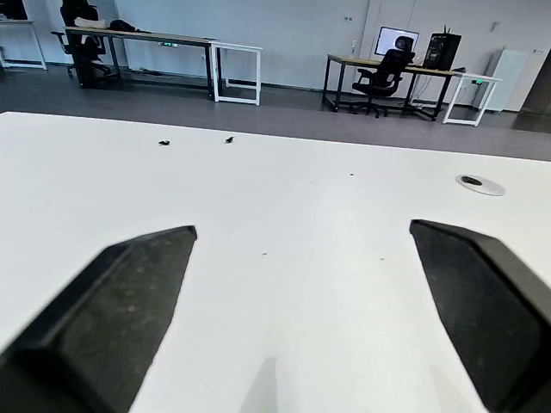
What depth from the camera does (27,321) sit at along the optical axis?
15.0cm

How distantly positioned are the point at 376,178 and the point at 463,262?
0.326m

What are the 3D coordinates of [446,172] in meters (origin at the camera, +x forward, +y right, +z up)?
(0.418, 0.256, 0.076)

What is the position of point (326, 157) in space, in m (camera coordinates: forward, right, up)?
(0.420, 0.066, 0.102)

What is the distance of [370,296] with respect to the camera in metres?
0.193

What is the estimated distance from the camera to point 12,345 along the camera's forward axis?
0.042m

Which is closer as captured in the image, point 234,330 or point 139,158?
point 234,330

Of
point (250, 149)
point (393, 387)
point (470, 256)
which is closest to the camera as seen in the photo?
point (470, 256)

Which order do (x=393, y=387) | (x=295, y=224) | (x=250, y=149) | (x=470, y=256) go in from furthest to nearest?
(x=250, y=149), (x=295, y=224), (x=393, y=387), (x=470, y=256)

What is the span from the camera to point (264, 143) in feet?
1.438

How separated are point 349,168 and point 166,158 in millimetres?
262

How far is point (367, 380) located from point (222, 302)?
0.323 ft

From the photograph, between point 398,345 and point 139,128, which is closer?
point 398,345

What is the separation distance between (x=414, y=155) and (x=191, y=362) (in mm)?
474

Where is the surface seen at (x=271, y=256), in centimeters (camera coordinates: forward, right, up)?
(21.7, -1.2, -3.1)

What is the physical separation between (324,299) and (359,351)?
40mm

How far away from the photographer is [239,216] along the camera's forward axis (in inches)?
10.26

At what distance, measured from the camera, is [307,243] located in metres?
0.237

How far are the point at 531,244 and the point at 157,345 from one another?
0.366 meters

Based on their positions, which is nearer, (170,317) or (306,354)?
(170,317)

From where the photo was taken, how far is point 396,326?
0.566 feet

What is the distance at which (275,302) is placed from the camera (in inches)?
7.09

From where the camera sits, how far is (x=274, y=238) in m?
0.237
